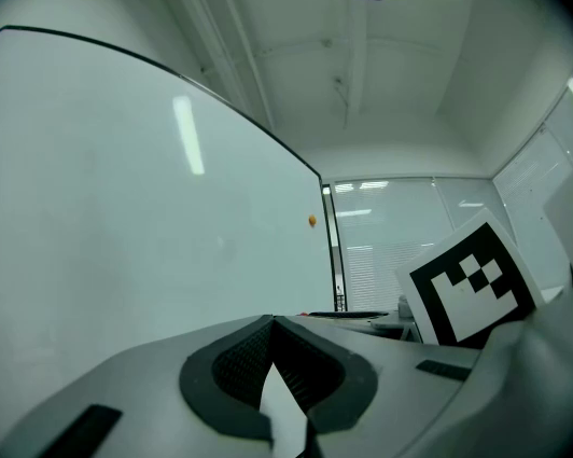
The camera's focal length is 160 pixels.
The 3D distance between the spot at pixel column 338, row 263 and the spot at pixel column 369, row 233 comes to 45 centimetres.
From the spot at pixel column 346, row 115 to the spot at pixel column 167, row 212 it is 251 centimetres.
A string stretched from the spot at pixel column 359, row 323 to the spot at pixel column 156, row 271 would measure 22 centimetres.
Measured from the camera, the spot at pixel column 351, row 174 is 180 centimetres away.
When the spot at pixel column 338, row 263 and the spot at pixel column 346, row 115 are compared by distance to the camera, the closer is the spot at pixel column 338, row 263.
